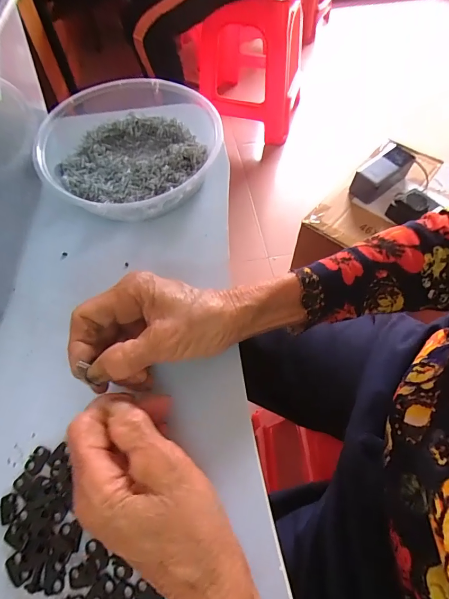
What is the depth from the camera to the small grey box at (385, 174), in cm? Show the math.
Opposite edges: (351, 197), (410, 152)
Actual size across the view ≈ 14.6 cm
Size in pixels = √((410 - 351)² + (197 - 152)²) = 74 px
Focal length ≈ 350 px
Depth = focal length · actual size / size in pixels = 350 · 14.6 / 74 = 69.1 cm
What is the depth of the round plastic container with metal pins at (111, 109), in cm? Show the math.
Opposite edges: (33, 145), (224, 144)
Actual size across the view ≈ 20.4 cm
Size in pixels = √((224 - 33)² + (145 - 144)²) = 191 px
Depth = focal length · actual size / size in pixels = 350 · 20.4 / 191 = 37.4 cm
